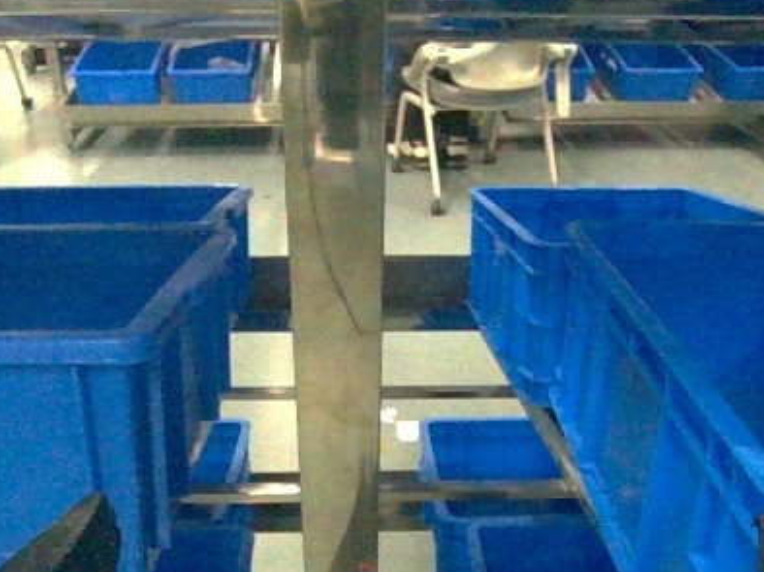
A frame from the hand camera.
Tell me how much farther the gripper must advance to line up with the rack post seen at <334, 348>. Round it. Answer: The rack post seen at <334, 348>: 21 centimetres.
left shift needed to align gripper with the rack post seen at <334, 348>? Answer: yes
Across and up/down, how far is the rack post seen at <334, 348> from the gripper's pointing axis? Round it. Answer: It's 3 centimetres to the left and 10 centimetres down in the gripper's frame.
